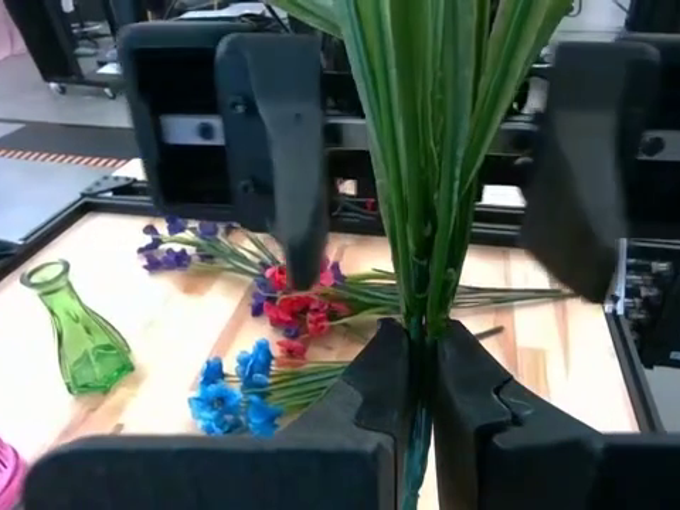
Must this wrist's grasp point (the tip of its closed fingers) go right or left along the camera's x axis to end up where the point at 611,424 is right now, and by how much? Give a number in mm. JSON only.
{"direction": "right", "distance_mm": 215}

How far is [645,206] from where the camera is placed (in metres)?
0.149

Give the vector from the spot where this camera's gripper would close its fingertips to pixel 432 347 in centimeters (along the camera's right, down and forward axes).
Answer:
(0.1, -0.2, -2.0)

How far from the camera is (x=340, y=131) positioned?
145 millimetres

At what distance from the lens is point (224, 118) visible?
0.136 meters

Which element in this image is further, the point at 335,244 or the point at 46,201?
the point at 46,201

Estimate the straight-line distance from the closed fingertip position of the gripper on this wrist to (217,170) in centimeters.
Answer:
9.2

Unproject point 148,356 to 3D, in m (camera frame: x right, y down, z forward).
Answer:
(-0.195, 0.104, 0.479)

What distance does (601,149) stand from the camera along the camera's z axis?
0.102 metres

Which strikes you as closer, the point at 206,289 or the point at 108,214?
the point at 206,289

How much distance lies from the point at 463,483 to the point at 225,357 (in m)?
0.430

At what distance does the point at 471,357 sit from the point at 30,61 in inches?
237.76

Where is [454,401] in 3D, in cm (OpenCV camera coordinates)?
(1.7, 2.2, 6.8)

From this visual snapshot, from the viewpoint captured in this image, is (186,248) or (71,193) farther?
(71,193)

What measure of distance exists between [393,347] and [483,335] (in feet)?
1.342

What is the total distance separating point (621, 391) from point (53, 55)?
4.622m

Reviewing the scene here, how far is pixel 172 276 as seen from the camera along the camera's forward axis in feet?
1.912

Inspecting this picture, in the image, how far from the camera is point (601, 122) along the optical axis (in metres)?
0.112

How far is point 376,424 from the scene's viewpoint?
6.0 centimetres

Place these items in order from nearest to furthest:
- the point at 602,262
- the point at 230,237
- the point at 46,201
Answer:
the point at 602,262 < the point at 230,237 < the point at 46,201

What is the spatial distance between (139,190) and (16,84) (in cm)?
457.4

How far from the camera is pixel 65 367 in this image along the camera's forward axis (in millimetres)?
435

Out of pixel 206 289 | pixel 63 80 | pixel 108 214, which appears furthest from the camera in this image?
pixel 63 80

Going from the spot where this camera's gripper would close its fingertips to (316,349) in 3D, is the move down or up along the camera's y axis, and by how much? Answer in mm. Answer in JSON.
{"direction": "down", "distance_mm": 76}

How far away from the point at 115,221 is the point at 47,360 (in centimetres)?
26.4

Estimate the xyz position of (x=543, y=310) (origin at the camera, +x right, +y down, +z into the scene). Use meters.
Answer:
(0.223, 0.061, 0.489)

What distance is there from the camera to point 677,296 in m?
0.551
